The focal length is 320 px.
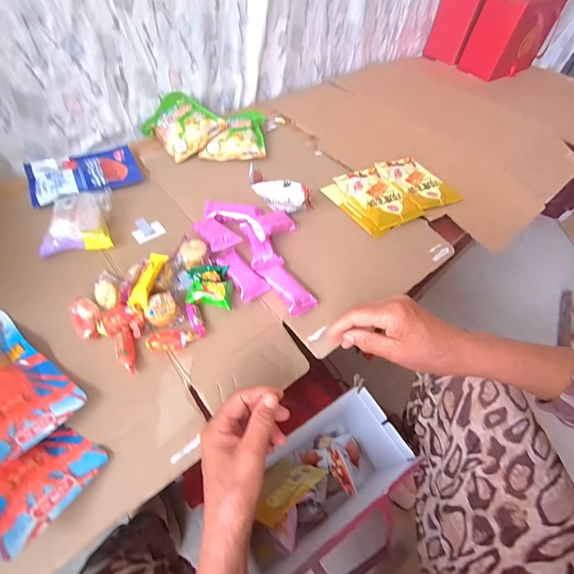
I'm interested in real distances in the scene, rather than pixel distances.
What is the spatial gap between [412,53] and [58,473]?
141.5 cm

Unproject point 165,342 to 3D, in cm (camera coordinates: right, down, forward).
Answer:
(-15.0, 6.8, 39.3)

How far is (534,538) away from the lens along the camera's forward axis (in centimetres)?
33.6

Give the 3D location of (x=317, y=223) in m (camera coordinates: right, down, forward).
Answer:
(0.052, -0.107, 0.543)

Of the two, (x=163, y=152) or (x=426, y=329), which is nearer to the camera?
(x=426, y=329)

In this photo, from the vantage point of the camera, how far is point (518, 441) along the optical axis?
14.44 inches

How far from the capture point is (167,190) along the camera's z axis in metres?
0.575

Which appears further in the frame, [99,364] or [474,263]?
[474,263]

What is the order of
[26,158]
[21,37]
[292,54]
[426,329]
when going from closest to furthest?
1. [426,329]
2. [21,37]
3. [26,158]
4. [292,54]

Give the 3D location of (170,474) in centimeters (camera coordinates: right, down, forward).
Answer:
(-12.3, 19.7, 33.5)

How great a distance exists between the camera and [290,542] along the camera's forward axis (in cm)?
49.3

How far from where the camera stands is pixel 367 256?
20.15 inches

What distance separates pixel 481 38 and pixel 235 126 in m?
0.880

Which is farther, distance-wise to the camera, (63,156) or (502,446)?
(63,156)

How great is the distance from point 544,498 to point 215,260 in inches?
18.90

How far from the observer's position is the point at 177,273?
0.461 metres

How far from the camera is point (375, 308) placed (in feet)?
1.055

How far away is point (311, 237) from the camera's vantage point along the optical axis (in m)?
0.525

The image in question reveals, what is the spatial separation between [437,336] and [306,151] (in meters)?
0.504

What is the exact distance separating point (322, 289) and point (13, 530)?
40.1 cm

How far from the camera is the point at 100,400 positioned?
0.357m

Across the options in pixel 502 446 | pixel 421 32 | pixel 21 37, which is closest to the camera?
pixel 502 446

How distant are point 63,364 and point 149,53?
58.5 centimetres
